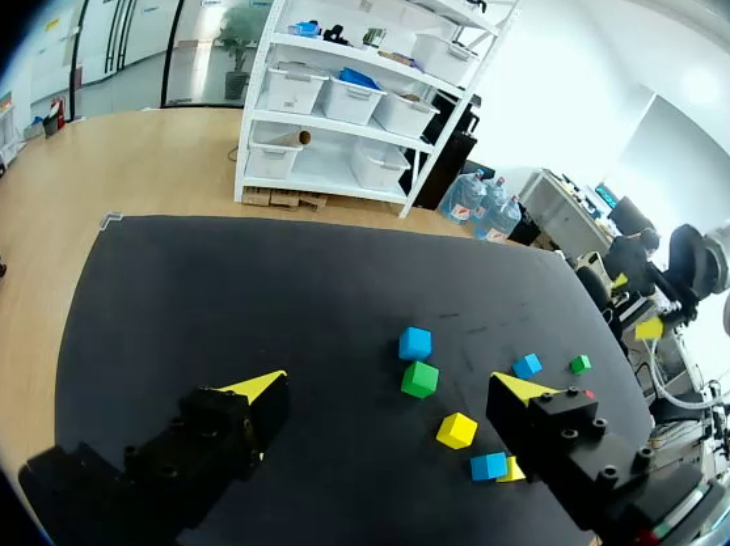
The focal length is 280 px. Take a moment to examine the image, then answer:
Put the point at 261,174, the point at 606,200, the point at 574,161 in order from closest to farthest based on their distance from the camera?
the point at 261,174
the point at 606,200
the point at 574,161

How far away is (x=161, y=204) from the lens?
1274mm

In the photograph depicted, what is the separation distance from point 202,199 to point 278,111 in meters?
0.690

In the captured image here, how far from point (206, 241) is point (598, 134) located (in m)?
3.535

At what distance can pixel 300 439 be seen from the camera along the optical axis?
224mm

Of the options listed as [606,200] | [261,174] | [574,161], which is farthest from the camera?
[574,161]

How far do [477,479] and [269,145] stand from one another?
1.522 meters

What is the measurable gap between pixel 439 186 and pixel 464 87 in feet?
2.619

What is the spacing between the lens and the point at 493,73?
1559 mm

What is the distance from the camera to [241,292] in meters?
0.309

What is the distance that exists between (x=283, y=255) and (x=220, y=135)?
227.6cm

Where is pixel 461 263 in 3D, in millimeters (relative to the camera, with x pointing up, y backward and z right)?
(18, -504, 185)

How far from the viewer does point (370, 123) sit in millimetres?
1420

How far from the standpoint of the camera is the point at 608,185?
2.176 meters

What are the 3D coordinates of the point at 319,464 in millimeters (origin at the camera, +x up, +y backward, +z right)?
(-179, -213, -47)

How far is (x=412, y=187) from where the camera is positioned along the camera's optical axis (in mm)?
1797

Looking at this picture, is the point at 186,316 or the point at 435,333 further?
the point at 435,333

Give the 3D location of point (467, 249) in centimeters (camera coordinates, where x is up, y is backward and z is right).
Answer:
(5.0, -54.8, 21.3)

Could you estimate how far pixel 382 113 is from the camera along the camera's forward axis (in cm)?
142.8

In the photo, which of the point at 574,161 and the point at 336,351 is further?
the point at 574,161

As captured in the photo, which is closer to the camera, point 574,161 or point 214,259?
point 214,259

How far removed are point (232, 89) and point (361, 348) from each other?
314.3 cm

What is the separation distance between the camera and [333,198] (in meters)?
1.813
